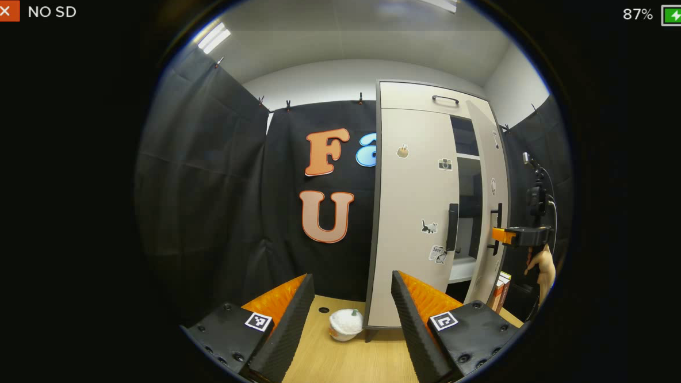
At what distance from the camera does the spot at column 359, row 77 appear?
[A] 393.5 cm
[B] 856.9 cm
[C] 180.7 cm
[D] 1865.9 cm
C
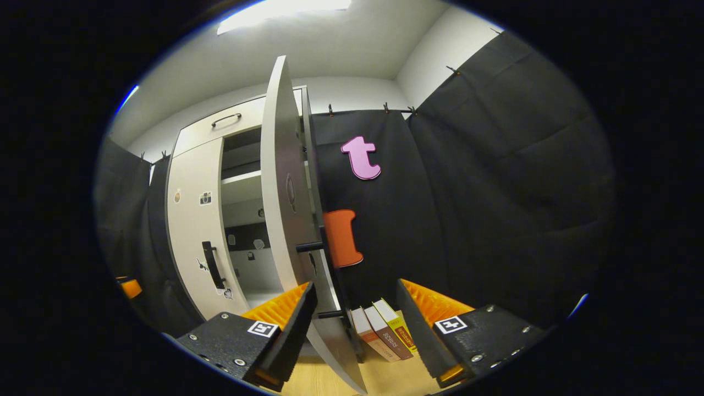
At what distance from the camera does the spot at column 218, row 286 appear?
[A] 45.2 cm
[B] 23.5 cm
B
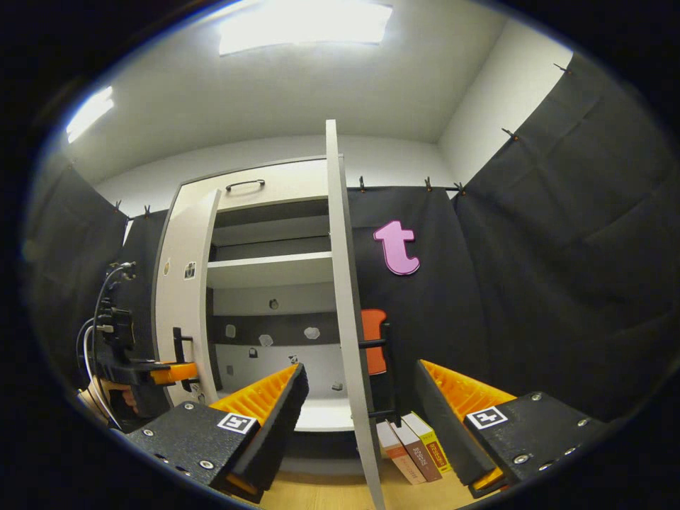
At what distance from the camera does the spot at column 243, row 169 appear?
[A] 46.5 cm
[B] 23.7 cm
A
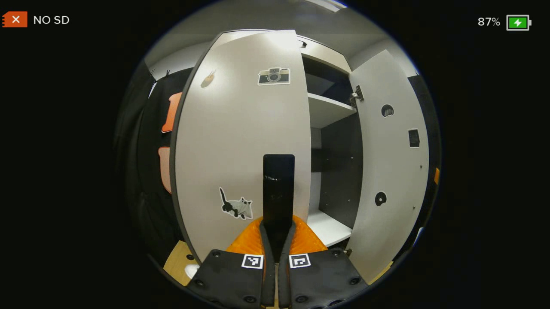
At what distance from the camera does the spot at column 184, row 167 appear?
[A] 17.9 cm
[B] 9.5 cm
A
